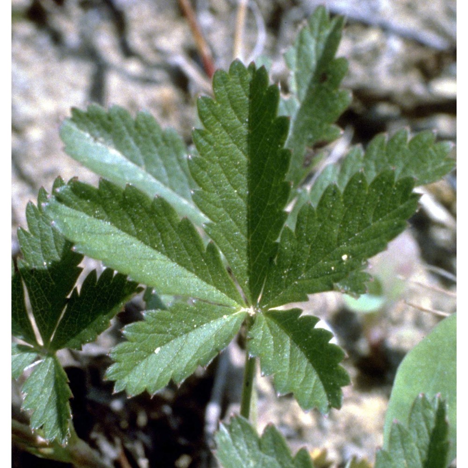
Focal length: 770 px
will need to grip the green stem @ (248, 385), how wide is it 2 mm
